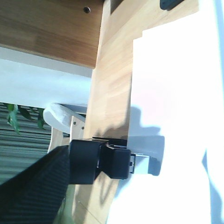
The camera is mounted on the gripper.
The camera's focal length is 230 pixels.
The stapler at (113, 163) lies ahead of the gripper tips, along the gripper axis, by 41 mm.
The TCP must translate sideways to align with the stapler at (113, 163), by 19 mm to the left.
